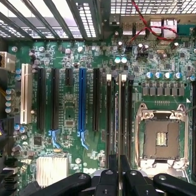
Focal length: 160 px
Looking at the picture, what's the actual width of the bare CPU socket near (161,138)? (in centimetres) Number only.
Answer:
4.9
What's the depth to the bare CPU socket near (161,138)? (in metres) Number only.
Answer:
0.237
